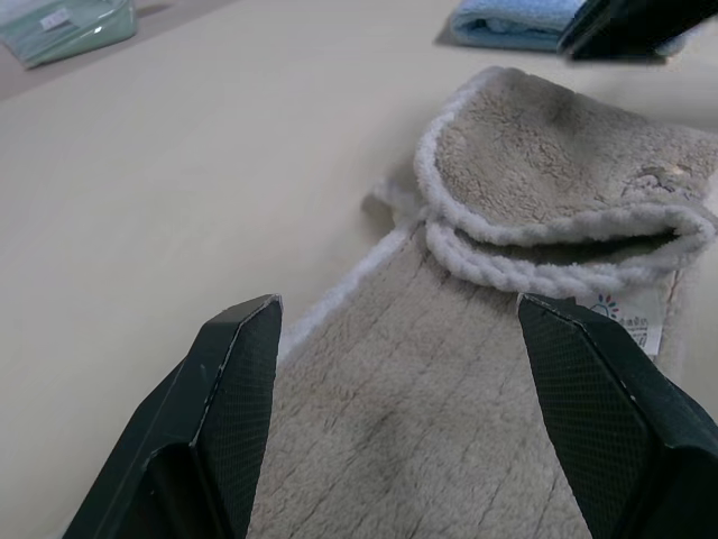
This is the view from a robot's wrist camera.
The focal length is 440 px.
In camera coordinates, pixel (617, 284) has a depth of 14 cm.
The camera's distance to pixel (527, 225) comes out to 16 cm.
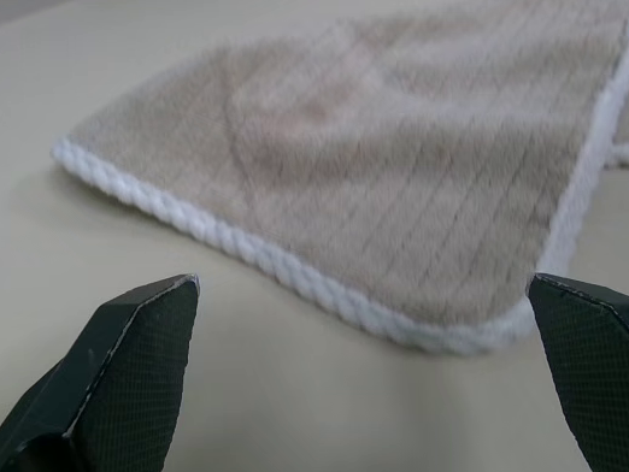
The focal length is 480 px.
In camera coordinates, pixel (475, 192) has a depth of 17 cm.
The camera's distance to pixel (283, 285) comes out to 16 cm.
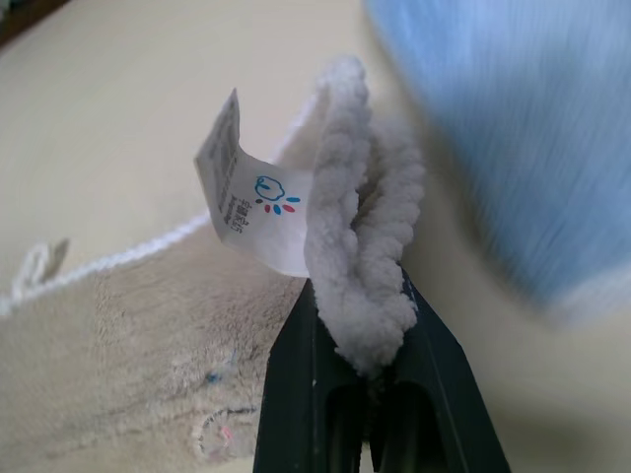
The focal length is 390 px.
In camera coordinates, pixel (382, 241) has a depth of 7 cm.
The camera's distance to pixel (442, 324) comes out to 7 cm.
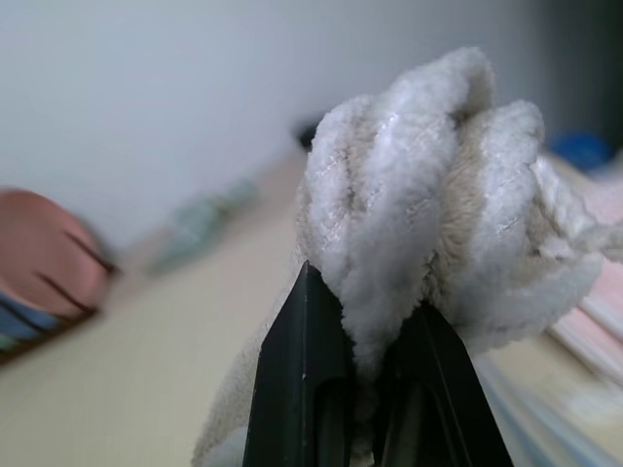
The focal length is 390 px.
In camera coordinates, pixel (526, 285) has a depth of 8 cm.
The camera's distance to pixel (586, 396) comes out to 18 cm.
